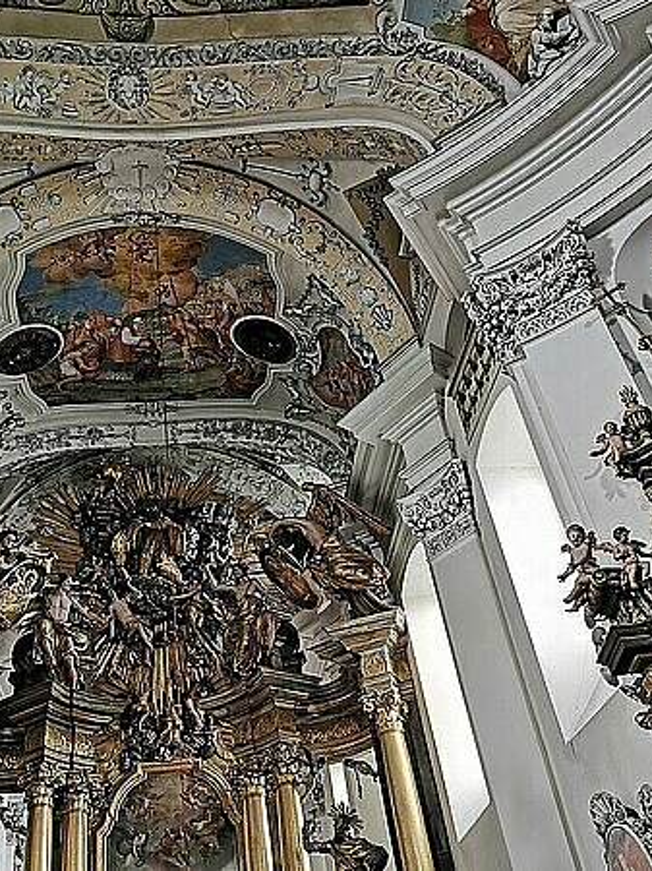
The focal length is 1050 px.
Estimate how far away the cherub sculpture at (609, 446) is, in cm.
592.6
